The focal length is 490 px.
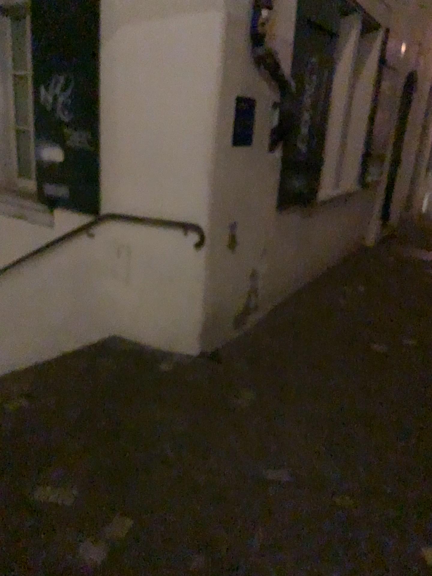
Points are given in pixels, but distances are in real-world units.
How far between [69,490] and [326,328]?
7.96 feet

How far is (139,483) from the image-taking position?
203 cm

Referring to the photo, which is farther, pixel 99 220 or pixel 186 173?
pixel 99 220

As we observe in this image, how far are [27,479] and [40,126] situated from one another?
242 centimetres

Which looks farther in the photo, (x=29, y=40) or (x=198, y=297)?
(x=29, y=40)

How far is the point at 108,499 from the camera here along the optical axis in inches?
76.1

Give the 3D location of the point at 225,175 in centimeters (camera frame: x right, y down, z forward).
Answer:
(6, -63, 291)

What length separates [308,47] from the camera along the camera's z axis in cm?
344

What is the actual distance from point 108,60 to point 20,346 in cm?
250

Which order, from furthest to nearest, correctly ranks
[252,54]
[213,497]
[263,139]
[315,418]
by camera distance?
[263,139] → [252,54] → [315,418] → [213,497]

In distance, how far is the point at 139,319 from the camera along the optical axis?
3334 mm

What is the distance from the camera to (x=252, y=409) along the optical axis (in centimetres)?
262

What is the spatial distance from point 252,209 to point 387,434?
1632mm

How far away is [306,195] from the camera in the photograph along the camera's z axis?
13.0 ft

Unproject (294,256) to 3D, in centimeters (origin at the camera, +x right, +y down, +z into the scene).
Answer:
(71, -22, 431)

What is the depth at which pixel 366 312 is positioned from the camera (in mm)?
4301

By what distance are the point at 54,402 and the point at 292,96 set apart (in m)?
2.56

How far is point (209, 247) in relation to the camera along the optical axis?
2971 millimetres

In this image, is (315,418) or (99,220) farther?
(99,220)

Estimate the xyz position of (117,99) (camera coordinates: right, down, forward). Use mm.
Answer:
(-610, -1136, 3025)

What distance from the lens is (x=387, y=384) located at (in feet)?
9.98

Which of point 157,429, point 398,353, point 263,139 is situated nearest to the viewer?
point 157,429

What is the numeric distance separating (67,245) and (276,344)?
171cm
